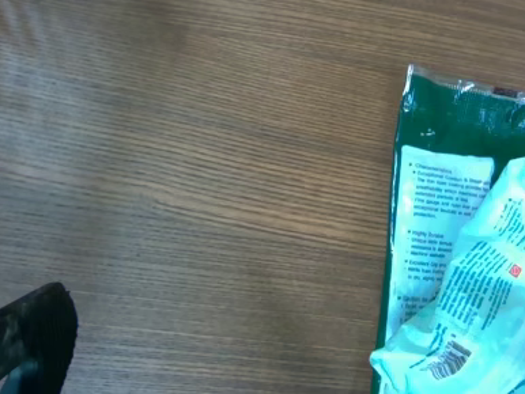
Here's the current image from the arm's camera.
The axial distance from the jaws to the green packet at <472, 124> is 16 cm.
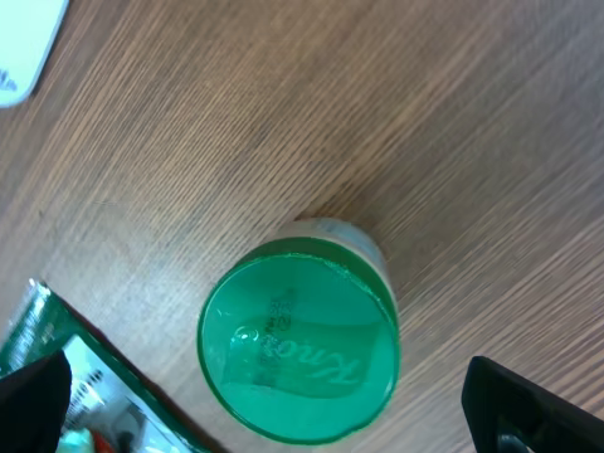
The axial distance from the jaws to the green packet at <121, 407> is 10 cm.
